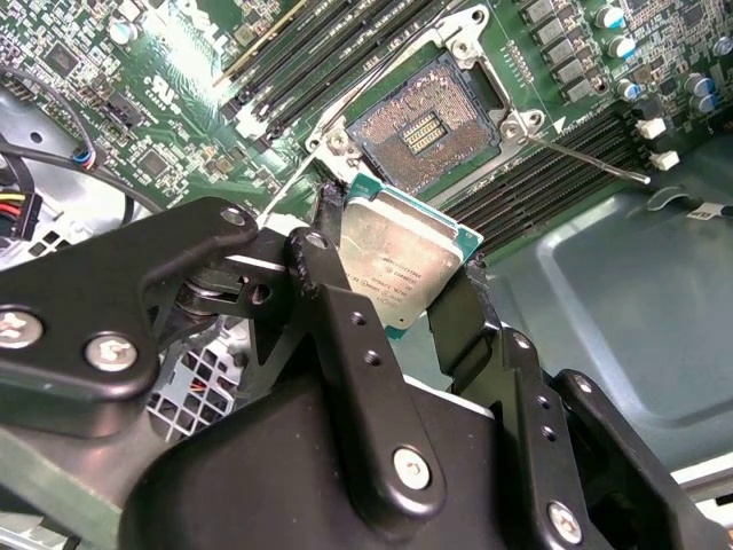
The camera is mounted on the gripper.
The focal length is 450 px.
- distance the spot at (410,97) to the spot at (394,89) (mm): 8
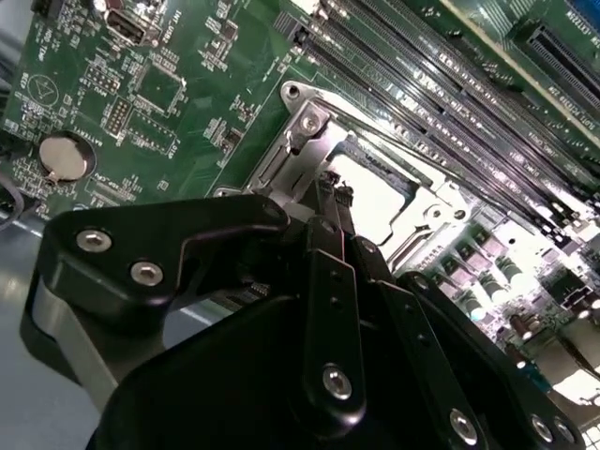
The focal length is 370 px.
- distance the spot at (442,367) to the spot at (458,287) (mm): 124
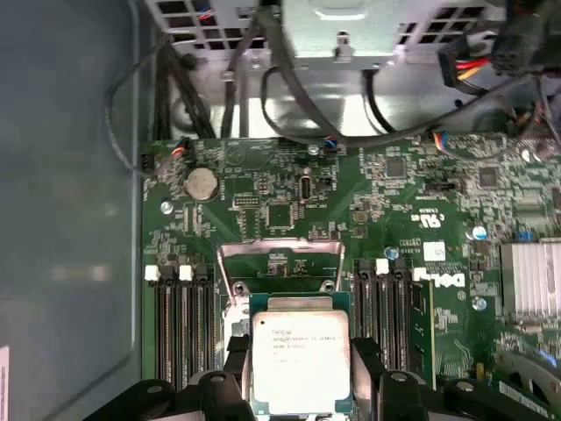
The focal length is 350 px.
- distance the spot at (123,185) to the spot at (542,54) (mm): 228
